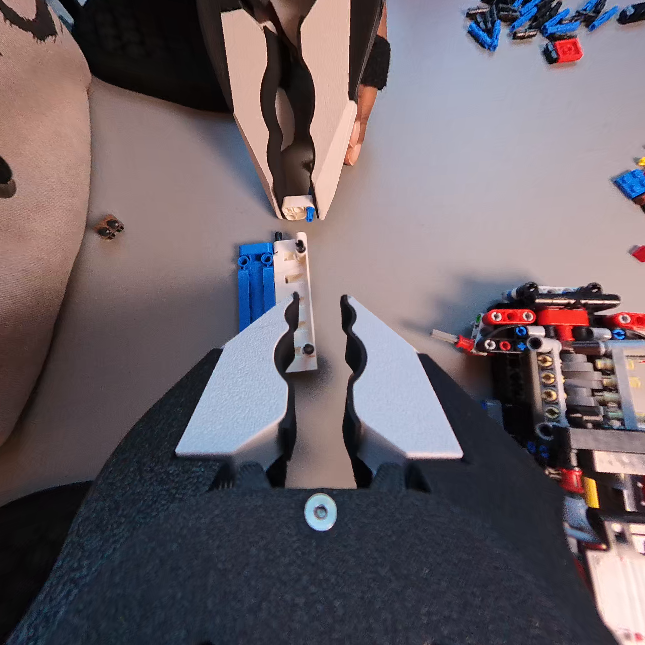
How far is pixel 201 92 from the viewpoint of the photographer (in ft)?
0.679

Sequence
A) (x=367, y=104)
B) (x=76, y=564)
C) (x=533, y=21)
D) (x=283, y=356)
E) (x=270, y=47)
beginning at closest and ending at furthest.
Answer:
(x=76, y=564) → (x=283, y=356) → (x=270, y=47) → (x=367, y=104) → (x=533, y=21)

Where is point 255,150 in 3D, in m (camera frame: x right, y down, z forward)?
(-0.040, -0.104, 0.164)

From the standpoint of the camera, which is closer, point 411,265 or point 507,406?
point 507,406

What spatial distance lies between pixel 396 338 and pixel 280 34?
0.622 ft

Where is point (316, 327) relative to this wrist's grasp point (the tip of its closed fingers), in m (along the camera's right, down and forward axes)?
(-0.004, 0.018, 0.025)

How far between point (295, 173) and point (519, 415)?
0.700 feet

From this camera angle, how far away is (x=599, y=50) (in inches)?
8.12

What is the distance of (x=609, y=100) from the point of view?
0.648 ft

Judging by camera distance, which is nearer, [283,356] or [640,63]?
[283,356]

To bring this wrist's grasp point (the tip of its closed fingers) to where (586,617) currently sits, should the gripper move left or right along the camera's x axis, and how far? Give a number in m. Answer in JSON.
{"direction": "right", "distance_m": 0.040}

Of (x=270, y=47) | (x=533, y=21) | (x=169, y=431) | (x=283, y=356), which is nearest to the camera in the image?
(x=169, y=431)

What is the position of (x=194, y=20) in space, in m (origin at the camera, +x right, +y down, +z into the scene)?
(-0.100, -0.236, 0.211)

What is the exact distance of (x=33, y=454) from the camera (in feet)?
0.564

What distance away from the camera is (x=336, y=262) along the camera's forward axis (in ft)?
0.609

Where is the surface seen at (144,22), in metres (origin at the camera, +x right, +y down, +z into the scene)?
(-0.140, -0.236, 0.213)

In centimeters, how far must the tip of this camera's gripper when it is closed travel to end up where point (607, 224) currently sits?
19.7

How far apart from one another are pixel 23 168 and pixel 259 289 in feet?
0.526

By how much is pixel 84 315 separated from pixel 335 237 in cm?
18.3

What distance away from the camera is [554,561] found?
0.047 m

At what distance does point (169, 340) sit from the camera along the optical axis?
0.182 meters

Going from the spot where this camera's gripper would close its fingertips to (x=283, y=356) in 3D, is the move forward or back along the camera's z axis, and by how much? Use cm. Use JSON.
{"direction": "back", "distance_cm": 5.4}

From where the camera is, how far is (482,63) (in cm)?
21.1

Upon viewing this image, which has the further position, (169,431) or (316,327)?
(316,327)

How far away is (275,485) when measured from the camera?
6.24 inches

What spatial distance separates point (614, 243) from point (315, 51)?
0.705 ft

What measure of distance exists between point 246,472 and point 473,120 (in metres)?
0.265
